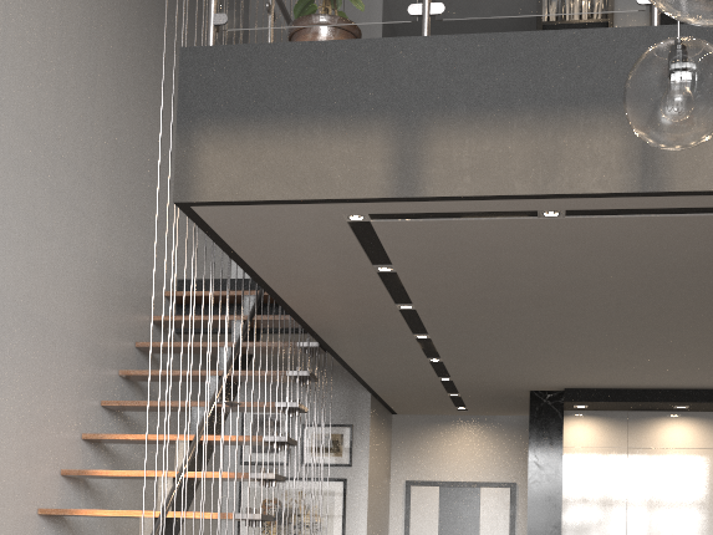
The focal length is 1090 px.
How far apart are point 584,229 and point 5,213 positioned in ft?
9.08

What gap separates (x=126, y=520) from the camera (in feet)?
21.7

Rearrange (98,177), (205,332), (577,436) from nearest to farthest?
1. (98,177)
2. (205,332)
3. (577,436)

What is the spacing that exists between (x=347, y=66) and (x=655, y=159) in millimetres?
1168

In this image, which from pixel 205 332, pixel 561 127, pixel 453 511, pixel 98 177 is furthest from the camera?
pixel 453 511

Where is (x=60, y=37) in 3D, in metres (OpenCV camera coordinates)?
(-1.56, -1.18, 6.11)

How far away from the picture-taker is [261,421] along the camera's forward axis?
8.65 m

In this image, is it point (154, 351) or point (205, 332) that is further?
point (205, 332)

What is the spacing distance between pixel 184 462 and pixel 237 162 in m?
1.17

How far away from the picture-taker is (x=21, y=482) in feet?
17.5

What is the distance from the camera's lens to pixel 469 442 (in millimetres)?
9529

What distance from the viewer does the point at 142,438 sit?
19.6 ft

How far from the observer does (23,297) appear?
5.49m

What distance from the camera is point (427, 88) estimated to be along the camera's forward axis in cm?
414

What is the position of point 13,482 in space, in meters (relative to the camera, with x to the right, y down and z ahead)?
(-1.68, 1.04, 5.25)

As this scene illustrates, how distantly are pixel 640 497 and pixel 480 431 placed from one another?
1796 mm

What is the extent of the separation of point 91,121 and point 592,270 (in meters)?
3.08

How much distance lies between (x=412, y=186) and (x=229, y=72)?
832 millimetres

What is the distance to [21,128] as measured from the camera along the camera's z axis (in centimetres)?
560

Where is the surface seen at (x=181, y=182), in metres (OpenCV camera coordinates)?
(-0.65, -0.31, 4.22)

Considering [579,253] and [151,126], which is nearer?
[579,253]

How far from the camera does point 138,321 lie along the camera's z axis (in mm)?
6986
